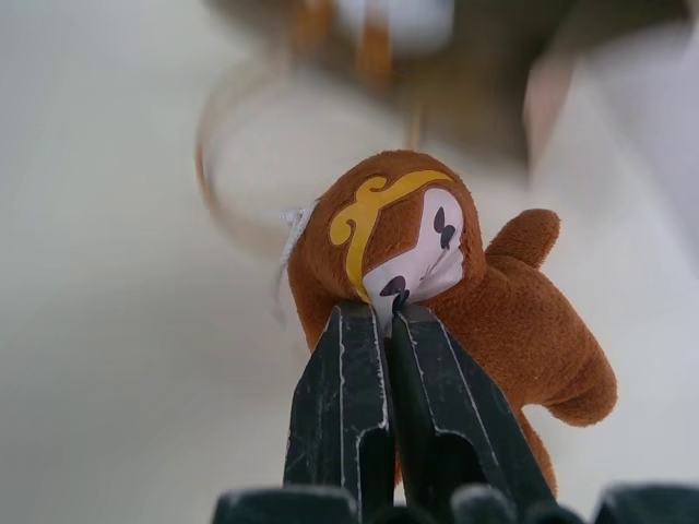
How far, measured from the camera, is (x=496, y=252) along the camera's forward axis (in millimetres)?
142

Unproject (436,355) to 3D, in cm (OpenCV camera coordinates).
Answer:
(1.5, 1.6, 7.1)

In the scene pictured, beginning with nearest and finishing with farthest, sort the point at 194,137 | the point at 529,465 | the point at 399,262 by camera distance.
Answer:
the point at 529,465 → the point at 399,262 → the point at 194,137

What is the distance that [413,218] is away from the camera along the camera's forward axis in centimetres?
9.3

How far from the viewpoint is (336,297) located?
3.91 inches

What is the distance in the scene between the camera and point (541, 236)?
143mm

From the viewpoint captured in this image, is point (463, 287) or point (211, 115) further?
point (211, 115)

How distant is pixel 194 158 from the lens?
19.2cm

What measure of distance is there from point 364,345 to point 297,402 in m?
0.015

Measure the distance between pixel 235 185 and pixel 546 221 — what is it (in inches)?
5.04

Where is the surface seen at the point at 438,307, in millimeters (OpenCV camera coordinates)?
(23, 11, 107)

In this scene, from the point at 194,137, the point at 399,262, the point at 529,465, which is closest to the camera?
the point at 529,465

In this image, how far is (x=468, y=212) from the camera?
10.6 centimetres

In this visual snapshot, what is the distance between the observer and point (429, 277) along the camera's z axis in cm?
10.0

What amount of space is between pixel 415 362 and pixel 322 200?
5.2cm

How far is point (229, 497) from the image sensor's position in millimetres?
49

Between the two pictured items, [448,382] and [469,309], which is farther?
[469,309]

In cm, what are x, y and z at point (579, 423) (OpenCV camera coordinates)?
(7.9, 5.4, 14.4)

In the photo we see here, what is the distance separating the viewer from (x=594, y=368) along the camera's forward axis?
0.433ft

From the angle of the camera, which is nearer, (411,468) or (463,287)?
(411,468)

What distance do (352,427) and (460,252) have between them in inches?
2.33

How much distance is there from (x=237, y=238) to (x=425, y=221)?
0.108 meters
